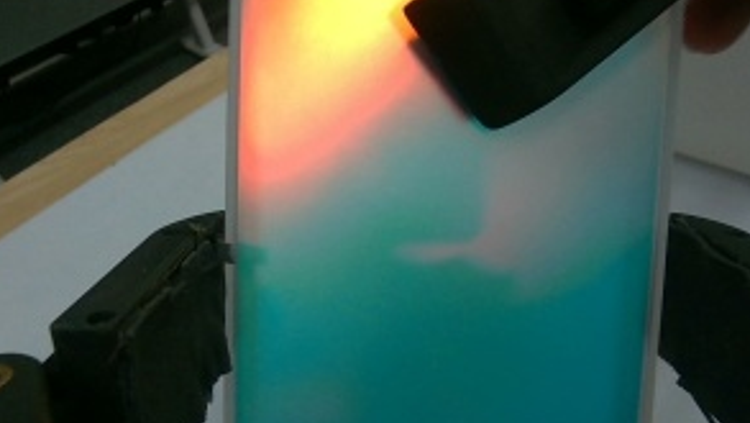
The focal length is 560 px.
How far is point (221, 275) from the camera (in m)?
0.087
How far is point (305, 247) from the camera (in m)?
0.088
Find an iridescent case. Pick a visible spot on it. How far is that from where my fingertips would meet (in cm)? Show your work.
Where the fingertips would meet: at (438, 265), depth ~ 11.4 cm
Iridescent case: at (449, 242), depth ~ 8.7 cm
Forward = object depth - fingertip depth = 8.7 - 11.4 = -2.7 cm
Right of the fingertips ~ -0.1 cm
Down from the fingertips ~ -0.5 cm
Total distance = sqrt(forward**2 + right**2 + down**2) = sqrt((-2.7)**2 + (-0.1)**2 + (-0.5)**2) = 2.7 cm
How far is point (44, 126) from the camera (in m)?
1.673
